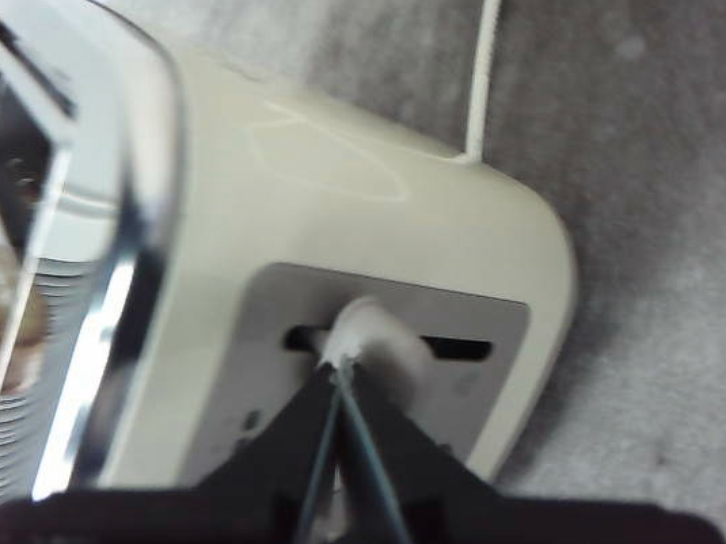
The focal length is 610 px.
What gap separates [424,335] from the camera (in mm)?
175

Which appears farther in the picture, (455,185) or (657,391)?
(657,391)

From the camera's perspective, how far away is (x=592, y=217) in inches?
9.50

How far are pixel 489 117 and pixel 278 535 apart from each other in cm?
25.2

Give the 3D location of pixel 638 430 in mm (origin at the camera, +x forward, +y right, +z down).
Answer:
(219, 97, 56)

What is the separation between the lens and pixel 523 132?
10.62 inches

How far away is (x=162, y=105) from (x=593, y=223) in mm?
175

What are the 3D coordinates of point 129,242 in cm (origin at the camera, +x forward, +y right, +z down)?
(12.3, -4.7, -0.6)

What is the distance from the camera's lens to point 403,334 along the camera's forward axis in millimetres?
139

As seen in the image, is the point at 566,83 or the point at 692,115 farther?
the point at 566,83

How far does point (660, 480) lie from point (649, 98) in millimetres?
137

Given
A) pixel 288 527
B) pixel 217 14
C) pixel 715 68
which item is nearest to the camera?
pixel 288 527

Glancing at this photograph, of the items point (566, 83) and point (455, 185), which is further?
point (566, 83)

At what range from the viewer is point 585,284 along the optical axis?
240 millimetres

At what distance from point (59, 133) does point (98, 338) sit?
6.2 cm

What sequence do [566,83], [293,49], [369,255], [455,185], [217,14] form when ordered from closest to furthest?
[369,255], [455,185], [566,83], [293,49], [217,14]

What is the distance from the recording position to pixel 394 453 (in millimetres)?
91

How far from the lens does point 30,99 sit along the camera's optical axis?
0.188 metres

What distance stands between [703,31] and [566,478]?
6.71 inches

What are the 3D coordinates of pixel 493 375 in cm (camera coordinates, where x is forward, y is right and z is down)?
(20.3, 4.3, 3.4)

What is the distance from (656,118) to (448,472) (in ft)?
0.623

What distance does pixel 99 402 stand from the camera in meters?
0.128

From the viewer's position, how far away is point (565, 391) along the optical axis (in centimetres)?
24.1
